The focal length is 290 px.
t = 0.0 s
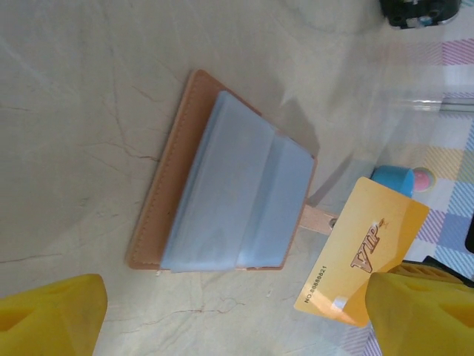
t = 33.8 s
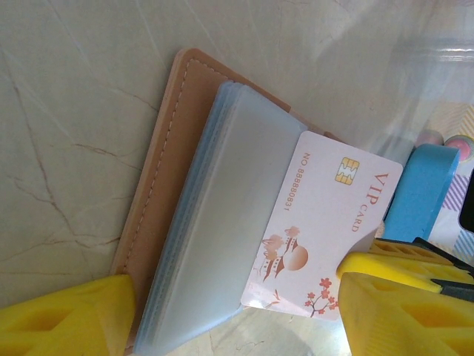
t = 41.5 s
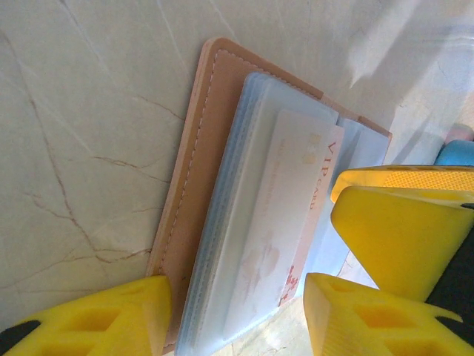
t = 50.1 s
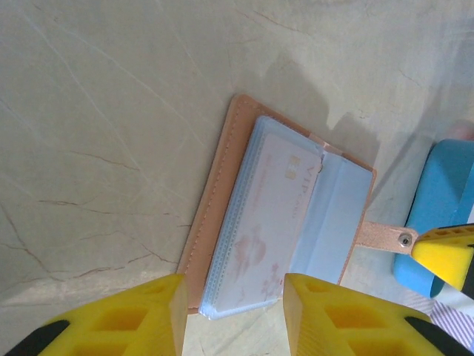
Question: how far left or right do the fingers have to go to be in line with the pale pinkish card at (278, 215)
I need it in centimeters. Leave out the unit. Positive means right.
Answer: +2.3

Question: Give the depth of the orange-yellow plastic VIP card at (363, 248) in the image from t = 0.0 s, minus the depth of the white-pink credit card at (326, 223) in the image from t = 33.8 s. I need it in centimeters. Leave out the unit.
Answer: 3.3

